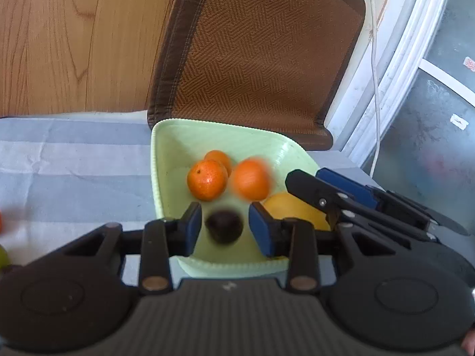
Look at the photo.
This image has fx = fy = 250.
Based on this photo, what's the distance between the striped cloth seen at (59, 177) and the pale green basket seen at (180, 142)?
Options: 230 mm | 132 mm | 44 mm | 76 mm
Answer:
132 mm
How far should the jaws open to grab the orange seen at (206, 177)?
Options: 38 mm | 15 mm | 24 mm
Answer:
38 mm
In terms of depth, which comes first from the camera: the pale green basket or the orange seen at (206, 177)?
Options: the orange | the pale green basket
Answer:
the orange
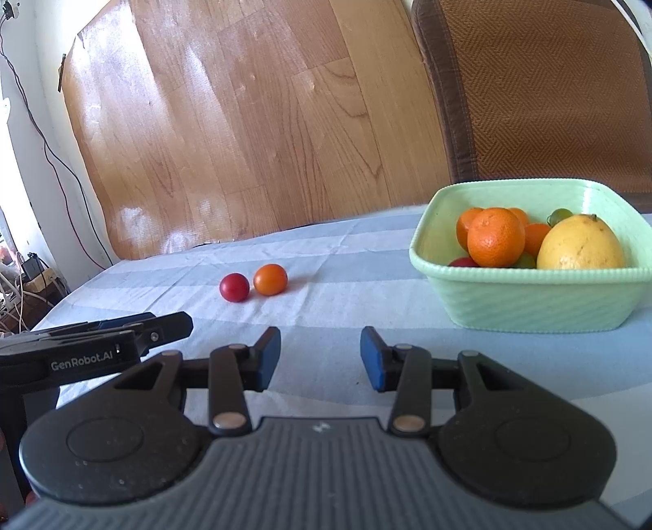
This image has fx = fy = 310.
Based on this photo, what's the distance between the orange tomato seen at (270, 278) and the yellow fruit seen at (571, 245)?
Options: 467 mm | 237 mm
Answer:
237 mm
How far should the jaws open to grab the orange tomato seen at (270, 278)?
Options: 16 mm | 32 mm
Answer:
32 mm
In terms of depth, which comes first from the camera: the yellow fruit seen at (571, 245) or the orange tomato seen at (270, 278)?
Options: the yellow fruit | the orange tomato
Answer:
the yellow fruit
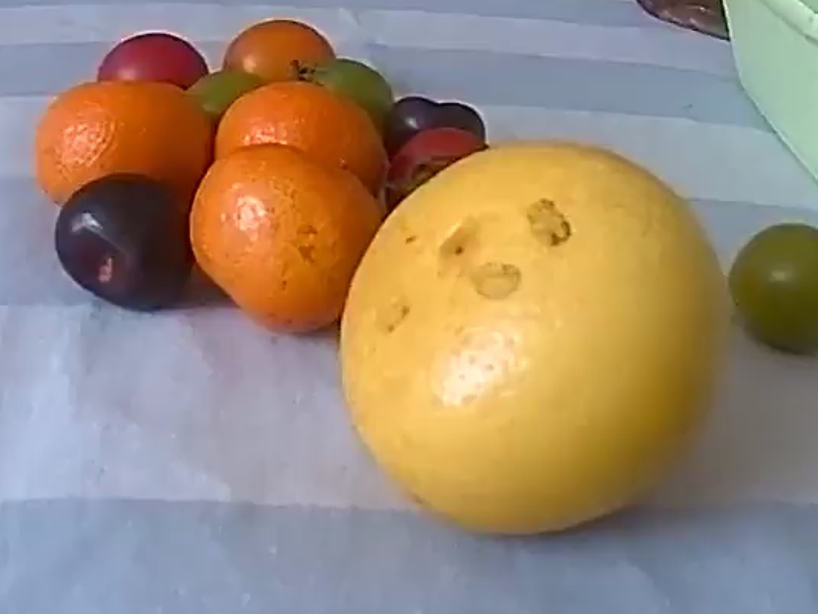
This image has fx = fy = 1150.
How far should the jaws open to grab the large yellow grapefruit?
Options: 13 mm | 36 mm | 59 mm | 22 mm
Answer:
59 mm
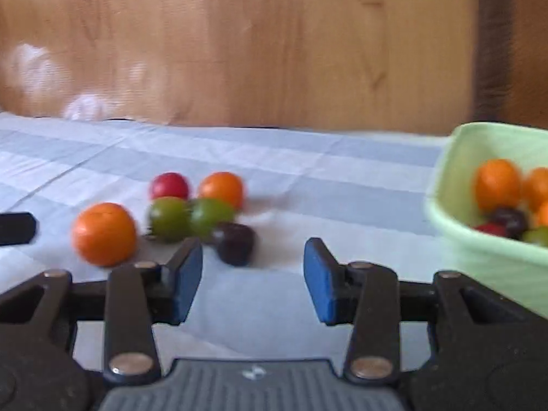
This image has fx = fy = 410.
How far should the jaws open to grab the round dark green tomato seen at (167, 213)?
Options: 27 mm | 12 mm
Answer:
27 mm
